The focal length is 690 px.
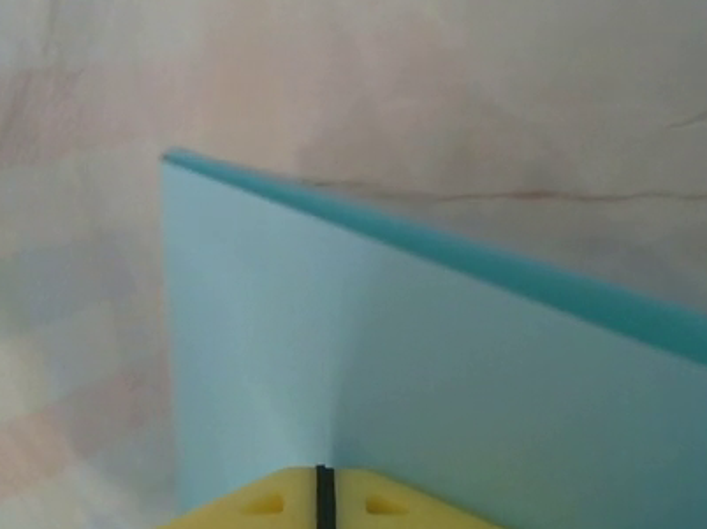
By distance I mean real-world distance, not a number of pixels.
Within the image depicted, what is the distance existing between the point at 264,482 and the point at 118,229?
6.6cm

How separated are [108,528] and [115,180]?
0.115 metres

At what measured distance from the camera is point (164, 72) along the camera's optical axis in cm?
10.4

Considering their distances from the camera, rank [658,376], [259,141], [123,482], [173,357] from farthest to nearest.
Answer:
[123,482] → [173,357] → [259,141] → [658,376]

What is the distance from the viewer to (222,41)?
9.2 cm

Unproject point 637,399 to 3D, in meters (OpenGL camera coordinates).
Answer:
(0.025, -0.012, -0.063)

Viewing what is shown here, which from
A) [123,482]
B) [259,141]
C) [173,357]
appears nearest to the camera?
[259,141]

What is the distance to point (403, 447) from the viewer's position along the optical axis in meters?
0.086

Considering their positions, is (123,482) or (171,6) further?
(123,482)

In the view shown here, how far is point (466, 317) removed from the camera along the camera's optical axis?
0.245ft

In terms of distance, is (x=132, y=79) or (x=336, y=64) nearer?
(x=336, y=64)

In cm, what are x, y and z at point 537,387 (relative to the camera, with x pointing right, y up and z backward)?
(1.8, -1.2, -7.0)

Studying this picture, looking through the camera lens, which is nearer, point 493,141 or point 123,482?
point 493,141

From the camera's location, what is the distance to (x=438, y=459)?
8.2 centimetres

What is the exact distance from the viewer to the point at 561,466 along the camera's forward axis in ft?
0.231

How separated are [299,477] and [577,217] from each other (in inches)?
1.81

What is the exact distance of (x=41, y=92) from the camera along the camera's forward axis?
136 mm

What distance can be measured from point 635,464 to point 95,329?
12.3cm

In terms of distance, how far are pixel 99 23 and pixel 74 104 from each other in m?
0.021

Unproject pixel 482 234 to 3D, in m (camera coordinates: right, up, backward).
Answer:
(0.013, 0.003, -0.073)

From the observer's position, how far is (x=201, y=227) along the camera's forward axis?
4.24 inches

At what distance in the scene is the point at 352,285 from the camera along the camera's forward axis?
0.281ft
